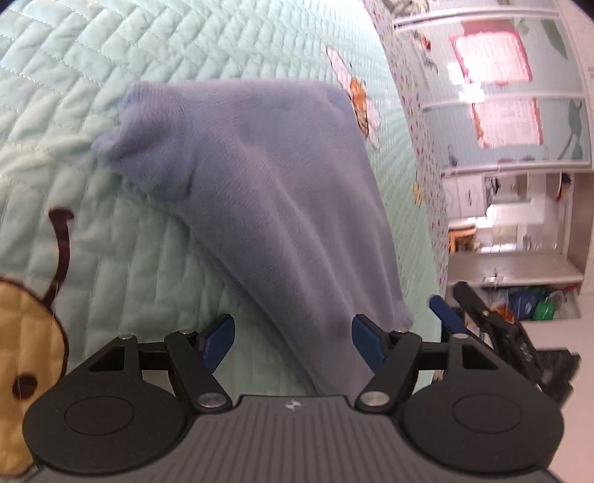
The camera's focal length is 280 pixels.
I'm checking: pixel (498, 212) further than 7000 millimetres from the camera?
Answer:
no
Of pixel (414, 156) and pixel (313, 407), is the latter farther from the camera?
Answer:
no
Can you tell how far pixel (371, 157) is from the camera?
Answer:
376 millimetres
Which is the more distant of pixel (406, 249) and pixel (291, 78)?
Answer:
pixel (406, 249)
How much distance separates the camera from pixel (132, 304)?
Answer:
109 millimetres
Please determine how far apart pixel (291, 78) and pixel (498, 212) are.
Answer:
4521 millimetres
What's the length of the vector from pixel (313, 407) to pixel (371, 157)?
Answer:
377 millimetres
